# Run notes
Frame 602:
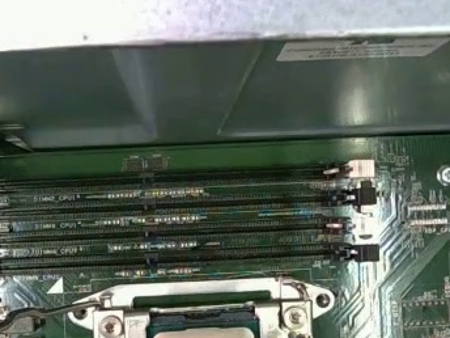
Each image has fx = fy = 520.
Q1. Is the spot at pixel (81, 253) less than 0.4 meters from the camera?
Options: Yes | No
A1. Yes

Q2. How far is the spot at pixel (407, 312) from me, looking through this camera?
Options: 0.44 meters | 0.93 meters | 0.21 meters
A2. 0.21 meters

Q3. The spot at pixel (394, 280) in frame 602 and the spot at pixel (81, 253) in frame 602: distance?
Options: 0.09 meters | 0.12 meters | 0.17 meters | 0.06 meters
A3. 0.12 meters

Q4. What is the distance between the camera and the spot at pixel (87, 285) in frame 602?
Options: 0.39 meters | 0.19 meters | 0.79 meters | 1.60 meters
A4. 0.19 meters

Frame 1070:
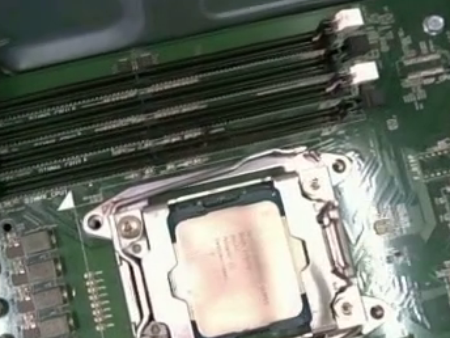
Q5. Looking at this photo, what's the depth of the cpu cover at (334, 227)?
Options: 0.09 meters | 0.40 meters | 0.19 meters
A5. 0.19 meters

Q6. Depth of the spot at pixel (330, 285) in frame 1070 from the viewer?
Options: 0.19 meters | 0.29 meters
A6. 0.19 meters

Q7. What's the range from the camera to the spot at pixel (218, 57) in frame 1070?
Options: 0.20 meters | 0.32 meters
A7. 0.20 meters

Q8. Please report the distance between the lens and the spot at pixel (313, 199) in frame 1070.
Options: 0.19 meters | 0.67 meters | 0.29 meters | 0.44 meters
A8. 0.19 meters

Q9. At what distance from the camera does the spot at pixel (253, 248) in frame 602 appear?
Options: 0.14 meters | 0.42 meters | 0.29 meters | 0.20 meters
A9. 0.20 meters

